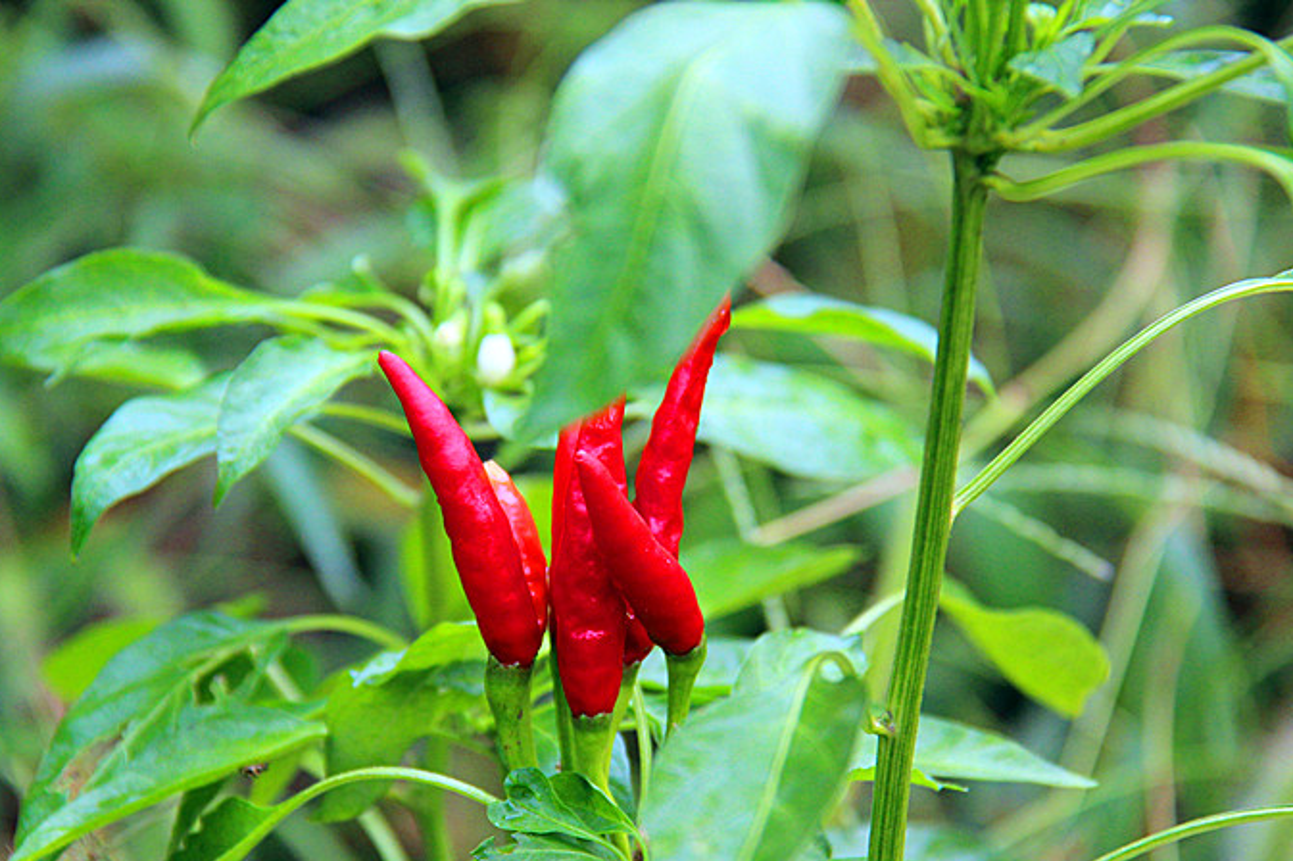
- How wide does the red chili pepper at pixel <585, 573> measure in m?
= 0.009
- When you look at this photo, can you tell me which of the two, the green leaf at pixel <746, 788> or the upright plant stem at pixel <927, 531>, is positioned farther away from the camera that took it?
= upright plant stem
